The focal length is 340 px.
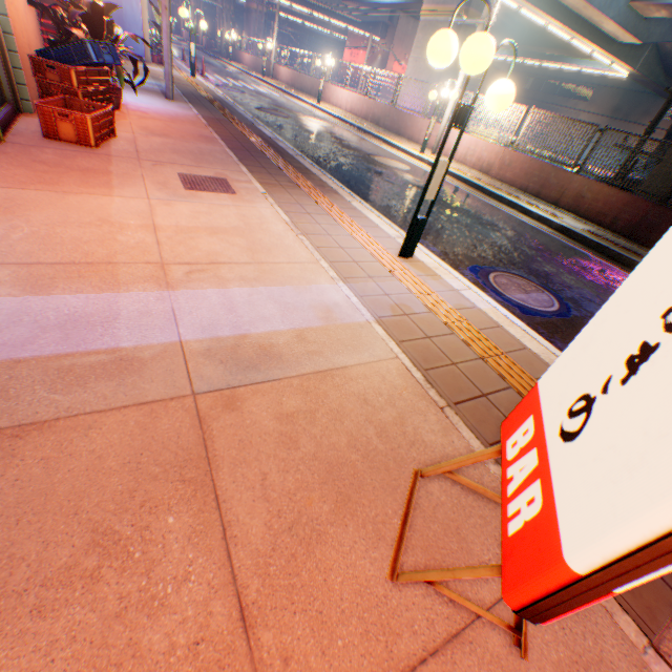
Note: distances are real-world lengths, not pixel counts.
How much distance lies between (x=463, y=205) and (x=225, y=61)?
3717 centimetres

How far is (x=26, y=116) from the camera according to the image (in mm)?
5121

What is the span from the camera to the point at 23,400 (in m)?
1.66

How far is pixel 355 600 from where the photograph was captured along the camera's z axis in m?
1.35

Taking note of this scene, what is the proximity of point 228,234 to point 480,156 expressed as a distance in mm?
12514

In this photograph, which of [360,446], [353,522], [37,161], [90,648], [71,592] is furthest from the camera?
[37,161]

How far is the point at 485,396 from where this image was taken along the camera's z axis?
8.37 feet

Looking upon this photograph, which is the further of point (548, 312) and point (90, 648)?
point (548, 312)

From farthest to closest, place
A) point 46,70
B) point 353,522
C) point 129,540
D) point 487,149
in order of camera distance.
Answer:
point 487,149 → point 46,70 → point 353,522 → point 129,540

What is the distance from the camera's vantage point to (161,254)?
9.85 ft

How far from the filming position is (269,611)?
4.14 feet

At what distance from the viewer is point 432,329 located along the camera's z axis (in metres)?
3.12

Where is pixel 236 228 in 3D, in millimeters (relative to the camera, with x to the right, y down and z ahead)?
(-1125, -1221, 3811)

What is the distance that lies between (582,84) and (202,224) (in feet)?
211

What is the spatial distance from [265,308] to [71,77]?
530 centimetres

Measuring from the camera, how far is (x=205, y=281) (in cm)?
284

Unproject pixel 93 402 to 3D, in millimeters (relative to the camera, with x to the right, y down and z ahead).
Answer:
(-1256, 346, 1744)

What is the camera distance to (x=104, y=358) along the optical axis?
6.48ft

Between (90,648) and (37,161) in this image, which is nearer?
(90,648)

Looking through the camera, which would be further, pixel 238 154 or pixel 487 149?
pixel 487 149

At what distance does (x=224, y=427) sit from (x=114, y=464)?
0.50 metres

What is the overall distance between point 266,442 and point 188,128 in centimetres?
770

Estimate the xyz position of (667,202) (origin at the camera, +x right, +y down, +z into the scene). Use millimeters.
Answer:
(8219, -3321, 8336)
